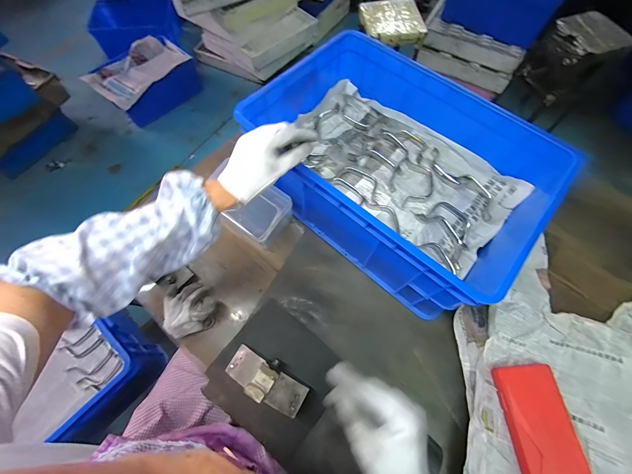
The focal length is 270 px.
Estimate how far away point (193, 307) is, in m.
0.484
